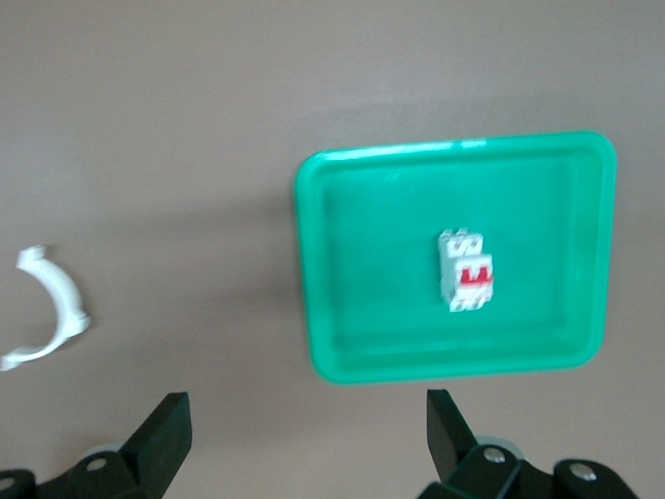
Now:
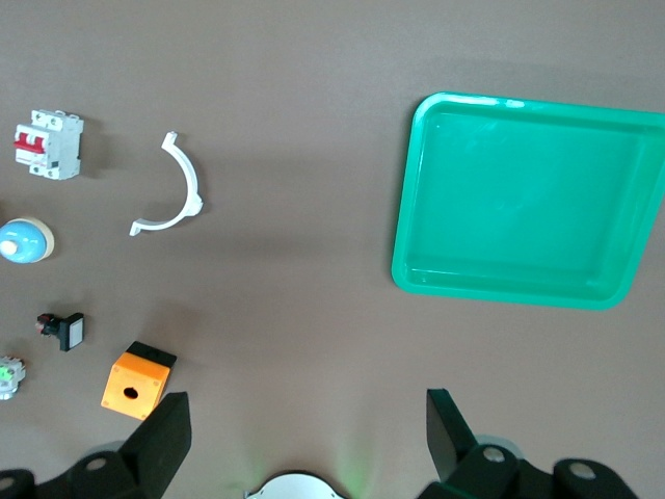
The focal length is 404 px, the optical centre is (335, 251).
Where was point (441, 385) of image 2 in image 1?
[410, 481]
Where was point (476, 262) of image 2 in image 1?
[415, 333]
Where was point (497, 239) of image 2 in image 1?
[433, 302]
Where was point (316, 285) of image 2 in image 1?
[235, 389]
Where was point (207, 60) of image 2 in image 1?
[59, 162]
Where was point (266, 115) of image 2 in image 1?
[136, 210]
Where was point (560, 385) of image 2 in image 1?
[555, 459]
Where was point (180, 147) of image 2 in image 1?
[51, 260]
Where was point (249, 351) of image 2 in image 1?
[177, 477]
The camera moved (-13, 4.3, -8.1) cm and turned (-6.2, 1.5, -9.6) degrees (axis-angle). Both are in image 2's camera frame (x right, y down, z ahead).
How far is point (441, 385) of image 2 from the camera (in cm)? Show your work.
Match in image 1: (410, 481)
Lens distortion: small
Corrected for the turn = (410, 481) rotated by (6.2, -1.5, 9.6) degrees = (362, 434)
Shift in x = 362 - 441 = -79 px
Pixels from centre = 362 - 335 = 27 px
Depth = (focal length * move right - pixels from centre * move ahead) / shift = (404 * (-13) - 27 * (-8.1)) / (-79) = (-5252 - (-218.7)) / (-79) = -5033.3 / (-79) = 63.7 cm
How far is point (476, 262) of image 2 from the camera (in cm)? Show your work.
Match in image 1: (415, 333)
Lens distortion: small
Corrected for the turn = (415, 333) rotated by (6.2, -1.5, 9.6) degrees = (392, 299)
Shift in x = 392 - 476 = -84 px
Pixels from centre = 392 - 335 = 57 px
Depth = (focal length * move right - pixels from centre * move ahead) / shift = (404 * (-13) - 57 * (-8.1)) / (-84) = (-5252 - (-461.7)) / (-84) = -4790.3 / (-84) = 57.0 cm
